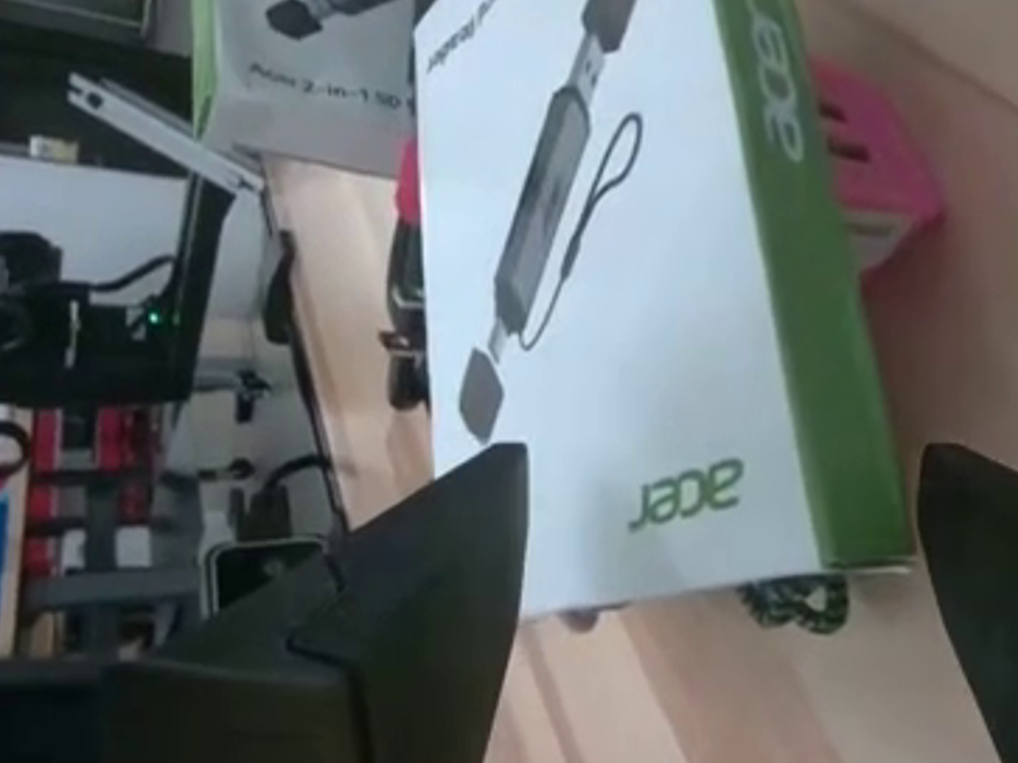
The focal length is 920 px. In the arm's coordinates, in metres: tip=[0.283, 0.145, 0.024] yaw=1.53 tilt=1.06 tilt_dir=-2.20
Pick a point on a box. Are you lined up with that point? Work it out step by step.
Box: pixel (652, 352)
Where the gripper would land if lowered straight down: (727, 477)
Offset right in the image ≈ -0.007 m
Offset up in the image ≈ 0.016 m
Image right, in the arm's axes = (cos(yaw), sin(yaw)) = (cos(1.53), sin(1.53)) = (0.041, 0.999)
Image up, in the arm's axes = (-sin(yaw), cos(yaw)) = (-0.999, 0.041)
Move = offset right * image right + offset up * image up = -0.007 * (0.041, 0.999) + 0.016 * (-0.999, 0.041) = (-0.016, -0.006) m
Goal = tip + move = (0.283, 0.145) + (-0.016, -0.006) = (0.267, 0.139) m
Length of the move = sqrt((-0.016)^2 + (-0.006)^2) = 0.017 m
Lined up (within 0.02 m)? 0.017 < 0.02, so yes
